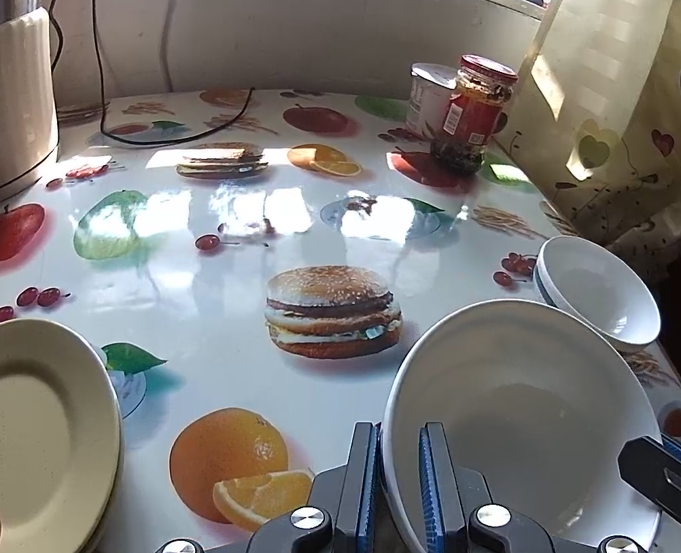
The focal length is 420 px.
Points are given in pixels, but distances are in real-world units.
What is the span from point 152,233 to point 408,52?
19.24 inches

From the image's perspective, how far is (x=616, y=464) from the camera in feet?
0.406

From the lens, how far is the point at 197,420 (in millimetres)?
211

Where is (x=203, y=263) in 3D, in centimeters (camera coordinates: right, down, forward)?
(-10.1, -1.1, 29.6)

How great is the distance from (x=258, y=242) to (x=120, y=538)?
0.751ft

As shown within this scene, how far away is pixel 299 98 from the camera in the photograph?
0.554 m

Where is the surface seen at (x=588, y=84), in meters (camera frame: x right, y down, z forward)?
(0.343, -0.293, 0.481)

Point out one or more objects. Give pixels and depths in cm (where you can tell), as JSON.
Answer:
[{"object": "curtain", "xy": [656, 64]}, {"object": "smaller white bowl", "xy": [598, 295], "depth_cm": 29.4}, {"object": "fruit-print tablecloth", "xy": [234, 255], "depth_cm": 30.7}, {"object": "large white bowl", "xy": [520, 418], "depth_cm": 14.3}, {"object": "white tub", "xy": [431, 98], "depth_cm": 47.7}, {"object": "red-lidded jar", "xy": [469, 115], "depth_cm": 41.3}]

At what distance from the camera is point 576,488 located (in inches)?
5.01

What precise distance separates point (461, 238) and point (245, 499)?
0.287 m

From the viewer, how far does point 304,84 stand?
597mm

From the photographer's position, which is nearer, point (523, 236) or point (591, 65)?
point (523, 236)

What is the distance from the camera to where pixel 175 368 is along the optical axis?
23.2 centimetres

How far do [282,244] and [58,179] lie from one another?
0.261 metres

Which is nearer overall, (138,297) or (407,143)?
(138,297)

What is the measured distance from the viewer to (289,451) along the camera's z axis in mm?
208

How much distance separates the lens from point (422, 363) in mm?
128
